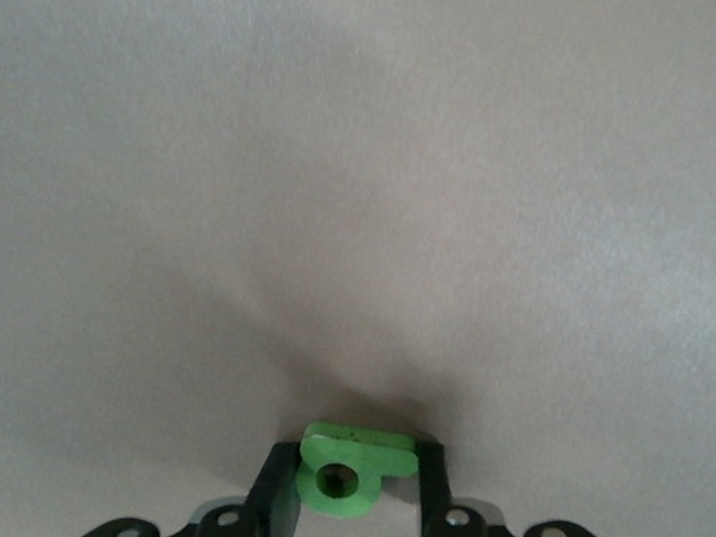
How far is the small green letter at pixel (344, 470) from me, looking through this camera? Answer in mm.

150 mm

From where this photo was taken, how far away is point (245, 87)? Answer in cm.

13.7 cm

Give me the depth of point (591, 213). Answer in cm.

13.5 cm

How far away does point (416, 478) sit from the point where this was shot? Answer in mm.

149 mm

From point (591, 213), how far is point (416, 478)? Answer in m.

0.084 m

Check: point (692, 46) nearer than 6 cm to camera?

No

